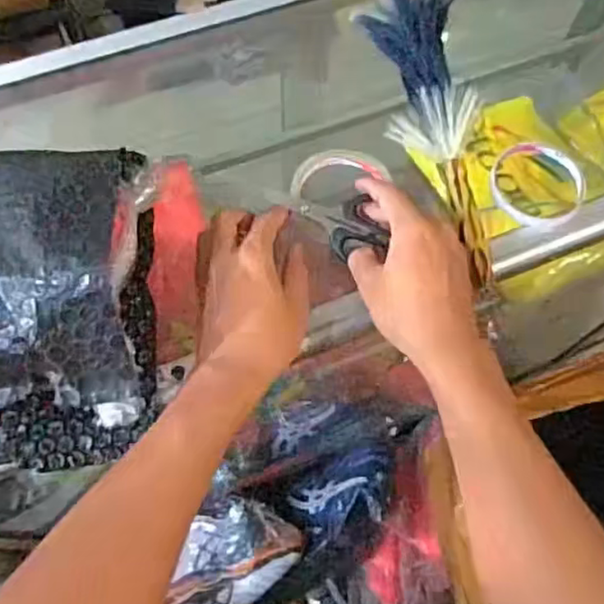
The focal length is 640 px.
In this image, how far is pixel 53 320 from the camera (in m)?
0.41

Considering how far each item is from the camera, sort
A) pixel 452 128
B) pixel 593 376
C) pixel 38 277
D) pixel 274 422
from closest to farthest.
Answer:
pixel 38 277 → pixel 452 128 → pixel 593 376 → pixel 274 422

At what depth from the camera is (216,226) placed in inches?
19.95

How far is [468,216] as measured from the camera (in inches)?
20.83

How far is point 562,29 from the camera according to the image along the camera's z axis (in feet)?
2.95

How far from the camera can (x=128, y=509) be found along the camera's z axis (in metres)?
0.37

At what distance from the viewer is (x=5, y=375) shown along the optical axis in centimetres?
43.0

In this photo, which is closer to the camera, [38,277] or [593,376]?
[38,277]

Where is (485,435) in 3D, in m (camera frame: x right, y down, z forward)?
(0.116, 0.083, 0.420)

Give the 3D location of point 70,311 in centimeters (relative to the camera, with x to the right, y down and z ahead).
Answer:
(-14.6, 0.5, 40.5)

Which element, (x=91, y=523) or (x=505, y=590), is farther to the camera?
(x=505, y=590)

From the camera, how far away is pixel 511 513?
40.5 cm

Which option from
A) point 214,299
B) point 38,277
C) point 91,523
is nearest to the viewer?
point 91,523

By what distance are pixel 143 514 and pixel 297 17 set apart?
1.63 metres

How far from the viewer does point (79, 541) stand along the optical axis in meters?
0.35

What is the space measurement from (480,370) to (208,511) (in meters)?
0.84

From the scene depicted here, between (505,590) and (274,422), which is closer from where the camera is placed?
(505,590)

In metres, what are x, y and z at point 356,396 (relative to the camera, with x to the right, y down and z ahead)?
(0.100, 0.170, 1.213)

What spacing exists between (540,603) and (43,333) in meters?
0.34

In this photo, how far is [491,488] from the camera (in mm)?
412

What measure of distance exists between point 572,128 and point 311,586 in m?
0.92

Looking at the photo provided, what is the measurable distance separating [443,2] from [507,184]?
0.26 m

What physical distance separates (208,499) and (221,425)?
31.37 inches
